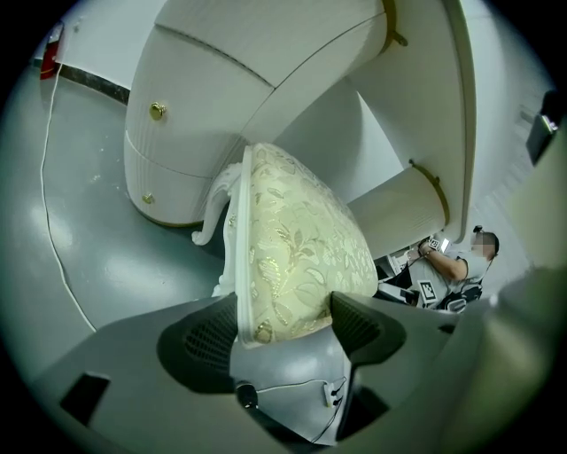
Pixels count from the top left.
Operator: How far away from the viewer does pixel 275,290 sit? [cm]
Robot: The camera is 8.2 centimetres from pixel 275,290.
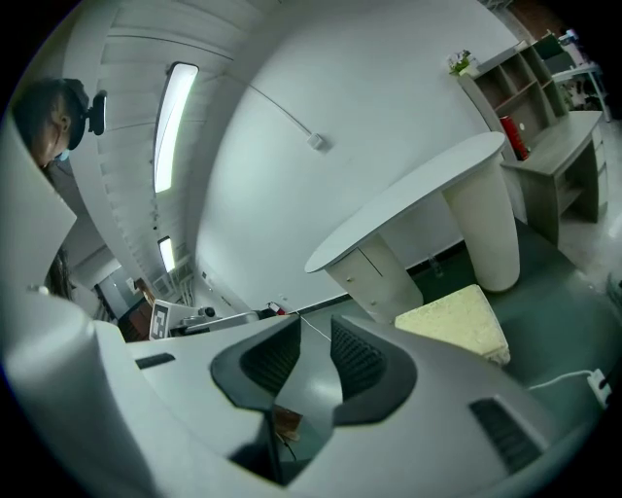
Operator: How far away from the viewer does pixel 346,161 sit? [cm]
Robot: The camera is 92.1 centimetres from pixel 346,161.
